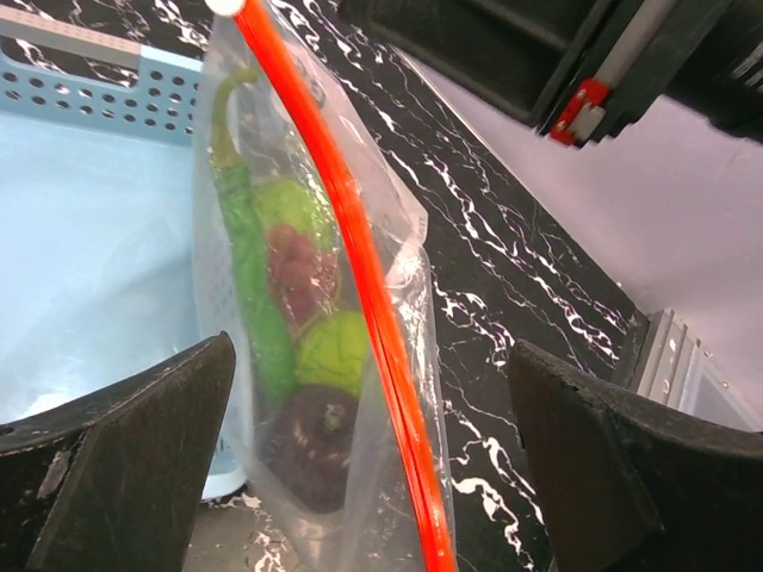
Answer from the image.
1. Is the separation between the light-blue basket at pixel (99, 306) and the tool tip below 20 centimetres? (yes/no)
no
